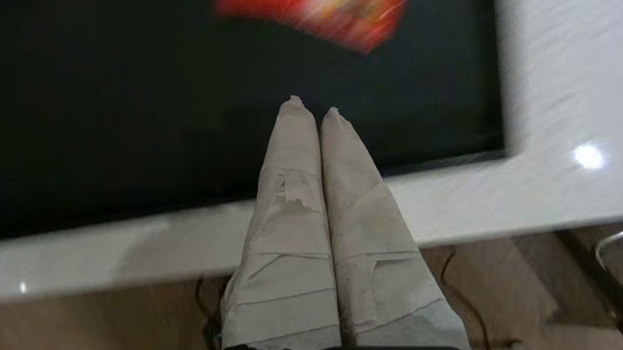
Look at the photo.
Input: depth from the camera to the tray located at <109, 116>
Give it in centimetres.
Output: Around 19.4 cm.
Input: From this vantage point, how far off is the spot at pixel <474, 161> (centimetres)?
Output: Around 20.1 cm.
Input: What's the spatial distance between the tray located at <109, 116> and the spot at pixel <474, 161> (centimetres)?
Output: I'd say 16.1 cm.
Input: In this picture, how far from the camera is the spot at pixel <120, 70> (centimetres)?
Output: 18.4 cm or so.
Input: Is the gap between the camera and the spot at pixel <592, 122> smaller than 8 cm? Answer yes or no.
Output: no
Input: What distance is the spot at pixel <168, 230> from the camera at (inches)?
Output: 8.6 in.
